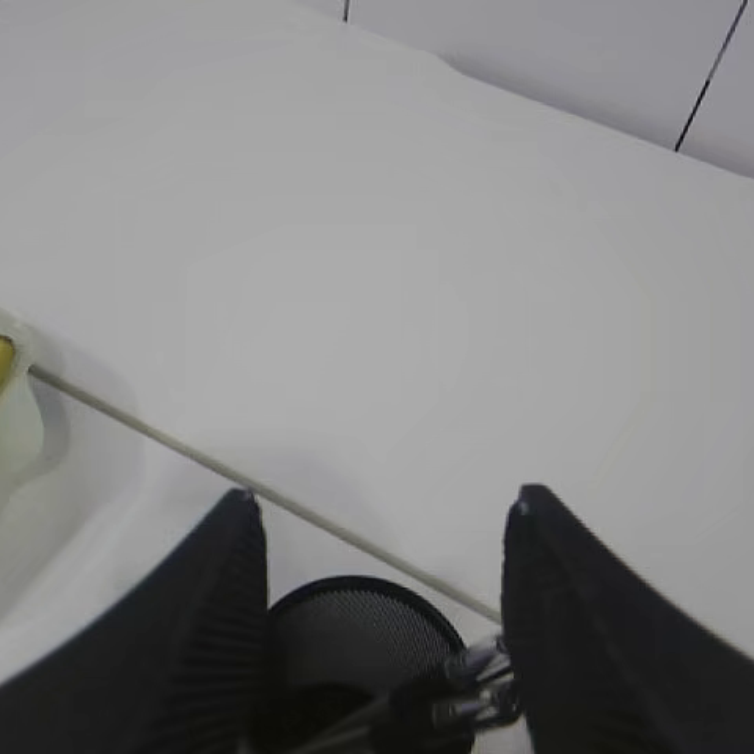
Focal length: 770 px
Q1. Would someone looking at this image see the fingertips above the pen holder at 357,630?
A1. Yes

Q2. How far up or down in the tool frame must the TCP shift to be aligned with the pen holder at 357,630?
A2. 16.0 centimetres down

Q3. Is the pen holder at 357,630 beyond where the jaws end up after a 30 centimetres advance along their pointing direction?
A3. No

